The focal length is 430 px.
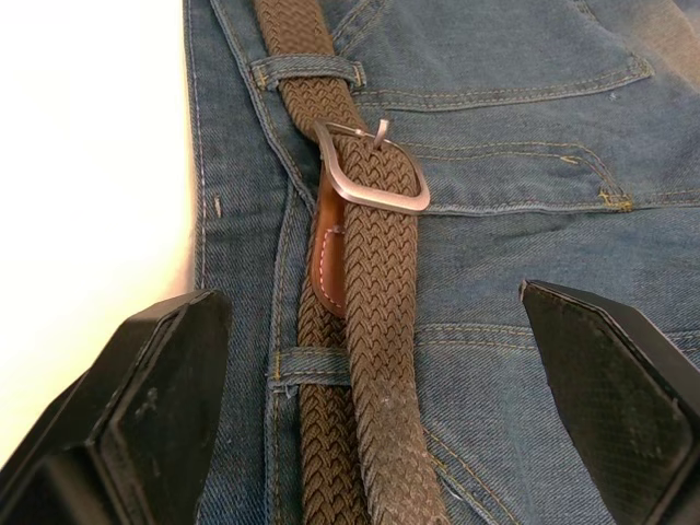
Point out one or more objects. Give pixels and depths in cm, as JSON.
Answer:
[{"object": "buckle", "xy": [372, 176], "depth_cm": 12.5}]

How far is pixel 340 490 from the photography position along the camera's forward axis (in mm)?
101

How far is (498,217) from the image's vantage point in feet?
0.514

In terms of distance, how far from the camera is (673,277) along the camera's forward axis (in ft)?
0.534

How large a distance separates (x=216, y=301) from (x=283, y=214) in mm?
55

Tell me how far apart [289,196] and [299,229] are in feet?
0.040

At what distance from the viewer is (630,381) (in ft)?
0.210

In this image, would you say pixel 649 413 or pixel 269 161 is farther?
pixel 269 161

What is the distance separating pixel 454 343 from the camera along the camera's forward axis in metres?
0.132

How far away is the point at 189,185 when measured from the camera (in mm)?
150

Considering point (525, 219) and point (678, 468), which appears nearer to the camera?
point (678, 468)

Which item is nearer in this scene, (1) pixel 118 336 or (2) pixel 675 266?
(1) pixel 118 336

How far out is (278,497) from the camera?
104 millimetres

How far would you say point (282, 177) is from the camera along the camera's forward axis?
0.468 feet

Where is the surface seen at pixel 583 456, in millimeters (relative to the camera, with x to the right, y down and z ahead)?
(42, 36, 77)

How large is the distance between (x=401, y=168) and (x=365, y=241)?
2.8 cm

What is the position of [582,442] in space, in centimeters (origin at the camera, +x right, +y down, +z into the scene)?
(4.2, 3.4, 7.7)

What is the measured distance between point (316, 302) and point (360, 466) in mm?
44
